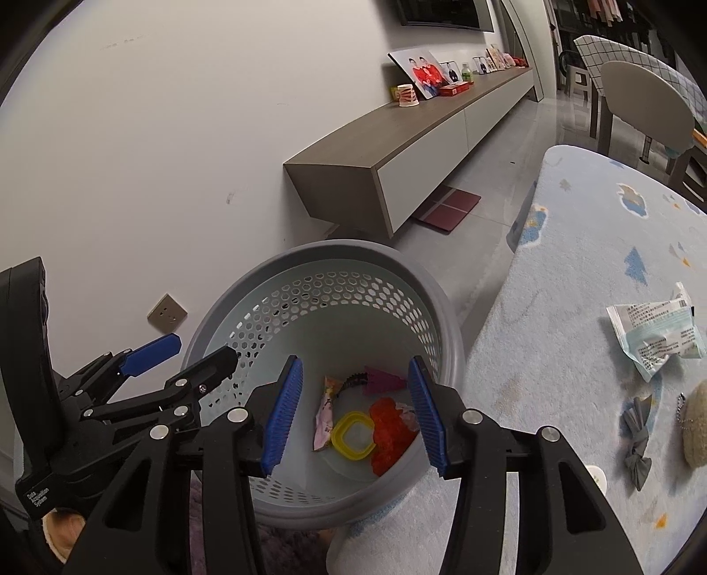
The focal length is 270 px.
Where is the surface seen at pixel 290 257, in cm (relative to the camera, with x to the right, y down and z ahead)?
(-7.1, -4.8, 28.8)

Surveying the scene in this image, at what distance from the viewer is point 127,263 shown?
0.47m

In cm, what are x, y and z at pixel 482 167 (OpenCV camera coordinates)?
(60.7, -63.8, 107.6)

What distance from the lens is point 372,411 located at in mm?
345

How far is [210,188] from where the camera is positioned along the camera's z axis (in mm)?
563

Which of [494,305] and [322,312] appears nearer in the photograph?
[494,305]

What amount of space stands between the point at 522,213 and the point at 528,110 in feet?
7.15

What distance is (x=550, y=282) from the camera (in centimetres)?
19.4

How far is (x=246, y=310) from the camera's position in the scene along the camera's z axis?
0.30m

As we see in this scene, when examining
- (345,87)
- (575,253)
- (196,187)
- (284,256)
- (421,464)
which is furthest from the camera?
(345,87)

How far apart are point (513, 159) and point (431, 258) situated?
2.826 ft

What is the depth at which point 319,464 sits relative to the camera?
364 mm

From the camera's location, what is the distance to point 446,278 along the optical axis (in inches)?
30.48

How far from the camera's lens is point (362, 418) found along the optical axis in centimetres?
40.0

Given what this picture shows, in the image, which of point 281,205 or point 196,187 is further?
point 281,205

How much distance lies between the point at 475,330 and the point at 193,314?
2.498ft

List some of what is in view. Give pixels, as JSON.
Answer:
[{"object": "beige plush keychain", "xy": [695, 424]}, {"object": "pale blue patterned cloth", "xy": [596, 247]}, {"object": "grey bow", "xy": [636, 437]}]

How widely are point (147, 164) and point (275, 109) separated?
36.7 cm
